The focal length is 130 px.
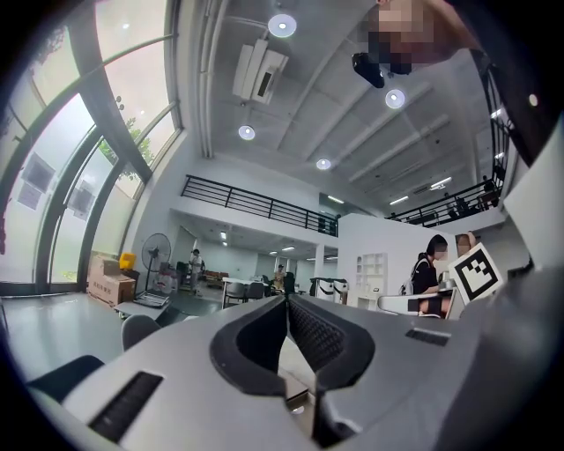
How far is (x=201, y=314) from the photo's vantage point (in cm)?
222.6

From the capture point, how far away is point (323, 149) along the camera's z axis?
4.96m

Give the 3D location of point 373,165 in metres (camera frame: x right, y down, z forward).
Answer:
(3.988, -2.837, 5.017)

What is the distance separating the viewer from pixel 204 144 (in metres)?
3.67

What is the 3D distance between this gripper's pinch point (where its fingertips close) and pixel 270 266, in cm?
739.9

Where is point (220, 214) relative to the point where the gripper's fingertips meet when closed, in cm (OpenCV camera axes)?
(-192.9, -46.3, 367.0)

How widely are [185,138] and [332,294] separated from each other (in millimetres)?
6336

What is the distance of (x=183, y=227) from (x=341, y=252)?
6.32 meters

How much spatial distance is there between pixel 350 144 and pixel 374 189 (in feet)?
10.91

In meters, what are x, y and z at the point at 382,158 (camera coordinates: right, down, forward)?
(4.210, -3.003, 4.549)

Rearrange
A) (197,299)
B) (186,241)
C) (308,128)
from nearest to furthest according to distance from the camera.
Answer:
(197,299) < (308,128) < (186,241)

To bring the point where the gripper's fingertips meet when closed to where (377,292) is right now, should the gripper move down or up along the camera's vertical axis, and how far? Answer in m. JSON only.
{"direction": "down", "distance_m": 1.706}

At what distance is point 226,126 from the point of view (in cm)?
395.0

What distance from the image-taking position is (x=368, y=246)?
377.1cm

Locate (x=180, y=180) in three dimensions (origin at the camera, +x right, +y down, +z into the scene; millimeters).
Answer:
(-3219, -1485, 3369)

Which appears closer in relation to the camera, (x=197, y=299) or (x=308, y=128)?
(x=197, y=299)

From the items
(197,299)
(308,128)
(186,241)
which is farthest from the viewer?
(186,241)

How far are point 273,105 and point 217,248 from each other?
6564mm

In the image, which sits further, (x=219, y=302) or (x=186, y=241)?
(x=186, y=241)

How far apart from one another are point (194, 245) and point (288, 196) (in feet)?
17.81

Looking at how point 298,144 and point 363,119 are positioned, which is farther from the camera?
point 298,144

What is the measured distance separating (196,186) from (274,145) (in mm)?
3390

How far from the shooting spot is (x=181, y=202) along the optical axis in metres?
3.38

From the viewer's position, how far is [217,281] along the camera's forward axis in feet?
18.66

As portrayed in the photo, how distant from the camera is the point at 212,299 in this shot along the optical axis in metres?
3.76

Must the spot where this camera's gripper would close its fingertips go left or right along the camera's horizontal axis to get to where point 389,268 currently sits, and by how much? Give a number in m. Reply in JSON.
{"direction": "right", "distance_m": 2.875}

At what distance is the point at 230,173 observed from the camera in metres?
4.40
